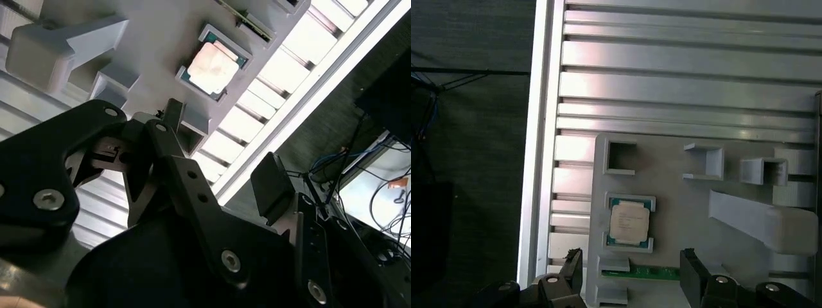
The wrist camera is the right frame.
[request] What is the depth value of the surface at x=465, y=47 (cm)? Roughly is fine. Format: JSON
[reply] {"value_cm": 119}
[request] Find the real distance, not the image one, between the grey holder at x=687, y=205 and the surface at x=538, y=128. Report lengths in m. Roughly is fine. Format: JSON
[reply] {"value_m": 0.20}
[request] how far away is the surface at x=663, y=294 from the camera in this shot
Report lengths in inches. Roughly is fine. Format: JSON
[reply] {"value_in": 12}
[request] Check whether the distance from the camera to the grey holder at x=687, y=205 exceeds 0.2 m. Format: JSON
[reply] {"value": true}
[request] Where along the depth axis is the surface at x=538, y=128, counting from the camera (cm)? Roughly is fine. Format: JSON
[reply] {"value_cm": 31}
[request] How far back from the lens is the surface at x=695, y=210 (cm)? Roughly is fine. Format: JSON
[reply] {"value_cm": 30}
